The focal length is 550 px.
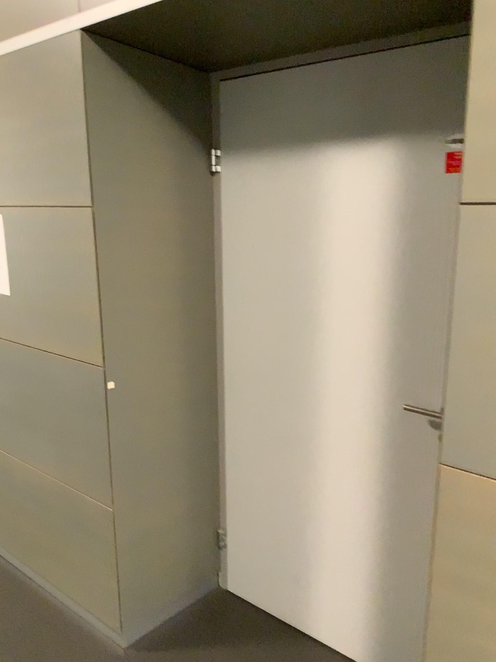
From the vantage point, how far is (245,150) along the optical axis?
74.0 inches

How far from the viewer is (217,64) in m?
1.80

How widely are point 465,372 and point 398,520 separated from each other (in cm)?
90

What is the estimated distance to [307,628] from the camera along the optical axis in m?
2.07

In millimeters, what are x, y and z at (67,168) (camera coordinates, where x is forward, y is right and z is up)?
(1720, -563, 487)

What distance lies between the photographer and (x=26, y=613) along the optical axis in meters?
2.20

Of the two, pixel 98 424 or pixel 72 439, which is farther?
pixel 72 439

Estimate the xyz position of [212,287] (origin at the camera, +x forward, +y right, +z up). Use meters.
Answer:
(2.06, -0.13, 0.14)

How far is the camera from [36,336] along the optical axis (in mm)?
2016

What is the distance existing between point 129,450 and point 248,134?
3.81 feet

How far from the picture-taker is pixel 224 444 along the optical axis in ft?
7.20

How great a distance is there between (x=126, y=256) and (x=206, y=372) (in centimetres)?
57

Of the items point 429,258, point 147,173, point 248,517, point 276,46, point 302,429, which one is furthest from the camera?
point 248,517

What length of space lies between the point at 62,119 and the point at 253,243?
0.72 m

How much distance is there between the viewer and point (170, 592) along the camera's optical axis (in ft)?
7.05

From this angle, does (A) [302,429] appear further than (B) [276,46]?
Yes

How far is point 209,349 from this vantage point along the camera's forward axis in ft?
6.88

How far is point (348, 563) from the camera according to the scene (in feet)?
6.24

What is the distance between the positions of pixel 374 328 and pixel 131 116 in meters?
1.00

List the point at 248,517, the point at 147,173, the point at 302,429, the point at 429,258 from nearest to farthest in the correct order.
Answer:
1. the point at 429,258
2. the point at 147,173
3. the point at 302,429
4. the point at 248,517

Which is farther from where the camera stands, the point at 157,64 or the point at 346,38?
the point at 157,64

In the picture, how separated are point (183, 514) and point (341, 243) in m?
1.21

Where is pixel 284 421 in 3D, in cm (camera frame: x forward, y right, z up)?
(198, 13, -35)
